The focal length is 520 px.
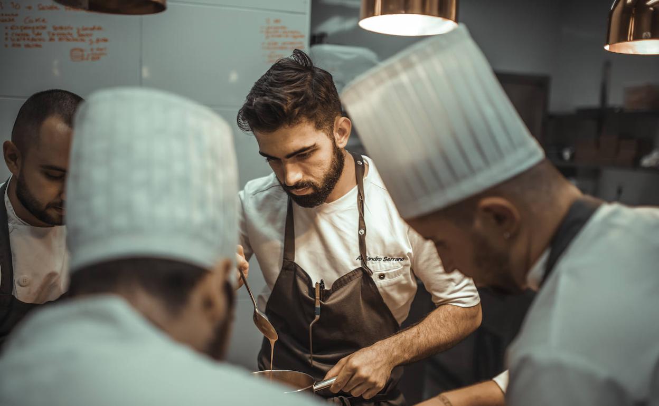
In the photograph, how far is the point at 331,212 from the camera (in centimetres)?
173

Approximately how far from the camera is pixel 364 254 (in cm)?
164

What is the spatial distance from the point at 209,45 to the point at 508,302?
2204 millimetres

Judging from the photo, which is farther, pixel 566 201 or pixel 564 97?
pixel 564 97

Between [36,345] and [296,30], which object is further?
[296,30]

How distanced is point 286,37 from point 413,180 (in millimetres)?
1909

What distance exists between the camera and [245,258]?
1.83 metres

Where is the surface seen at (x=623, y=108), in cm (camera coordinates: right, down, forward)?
(207, -66, 362)

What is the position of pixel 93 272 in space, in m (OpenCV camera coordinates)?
(-0.30, 0.09, 0.65)

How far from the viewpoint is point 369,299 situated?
64.2 inches

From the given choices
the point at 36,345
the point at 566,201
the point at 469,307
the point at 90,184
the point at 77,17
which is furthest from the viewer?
the point at 77,17

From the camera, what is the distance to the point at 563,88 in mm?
4395

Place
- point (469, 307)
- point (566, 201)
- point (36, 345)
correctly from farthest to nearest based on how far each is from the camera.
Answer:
point (469, 307) → point (566, 201) → point (36, 345)

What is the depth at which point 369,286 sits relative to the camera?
5.35ft

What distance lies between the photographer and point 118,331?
566mm

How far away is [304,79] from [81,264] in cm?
114

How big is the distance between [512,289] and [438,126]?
1.06ft

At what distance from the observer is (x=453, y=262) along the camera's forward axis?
1022mm

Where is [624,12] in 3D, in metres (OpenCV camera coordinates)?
(0.77, -0.50, 1.34)

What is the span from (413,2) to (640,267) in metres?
0.73

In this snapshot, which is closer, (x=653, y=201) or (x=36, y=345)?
(x=36, y=345)

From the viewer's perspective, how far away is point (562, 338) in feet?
2.30

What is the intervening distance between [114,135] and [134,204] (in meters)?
0.10
